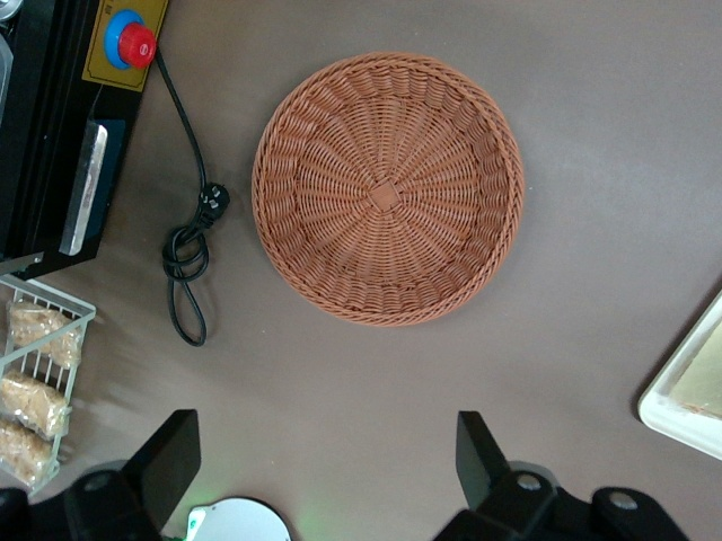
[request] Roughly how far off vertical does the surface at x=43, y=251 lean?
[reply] 0°
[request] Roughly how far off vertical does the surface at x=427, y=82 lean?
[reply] 34°
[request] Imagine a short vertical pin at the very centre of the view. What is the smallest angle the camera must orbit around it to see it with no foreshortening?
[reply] 73°
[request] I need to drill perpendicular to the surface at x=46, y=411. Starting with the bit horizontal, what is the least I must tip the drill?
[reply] 76°
